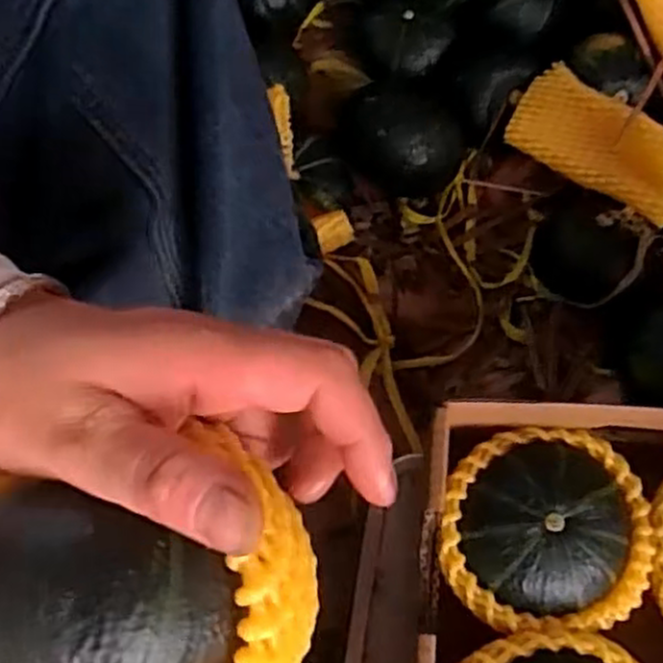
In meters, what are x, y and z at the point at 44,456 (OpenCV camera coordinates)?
(-0.075, 0.033, 0.201)

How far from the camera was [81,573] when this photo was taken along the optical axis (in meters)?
0.190

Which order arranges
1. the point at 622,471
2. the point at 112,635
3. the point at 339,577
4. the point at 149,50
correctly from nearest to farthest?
the point at 112,635 < the point at 149,50 < the point at 622,471 < the point at 339,577

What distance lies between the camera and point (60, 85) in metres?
0.343

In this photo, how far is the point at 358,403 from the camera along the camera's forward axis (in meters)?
0.218

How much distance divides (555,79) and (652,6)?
0.086 meters

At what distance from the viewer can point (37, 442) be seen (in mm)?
201

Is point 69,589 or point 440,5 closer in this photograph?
point 69,589

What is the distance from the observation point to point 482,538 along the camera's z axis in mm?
388

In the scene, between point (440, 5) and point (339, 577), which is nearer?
point (339, 577)

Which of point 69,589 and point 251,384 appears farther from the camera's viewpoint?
point 251,384

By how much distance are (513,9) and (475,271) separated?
21.2 centimetres

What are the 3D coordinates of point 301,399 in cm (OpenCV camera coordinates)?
(-0.9, 2.0, 21.8)

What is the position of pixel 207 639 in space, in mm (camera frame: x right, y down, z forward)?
(-33, 81, 198)

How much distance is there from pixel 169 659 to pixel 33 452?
0.212 ft

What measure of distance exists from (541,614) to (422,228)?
0.324 metres

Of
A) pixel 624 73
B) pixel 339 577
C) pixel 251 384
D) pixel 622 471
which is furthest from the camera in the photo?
pixel 624 73

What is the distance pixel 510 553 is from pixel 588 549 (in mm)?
40

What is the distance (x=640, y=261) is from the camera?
0.542m

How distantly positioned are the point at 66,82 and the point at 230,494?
0.235 m

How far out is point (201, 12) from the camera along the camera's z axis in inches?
15.42

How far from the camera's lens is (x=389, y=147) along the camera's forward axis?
22.32 inches

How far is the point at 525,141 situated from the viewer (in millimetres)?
587
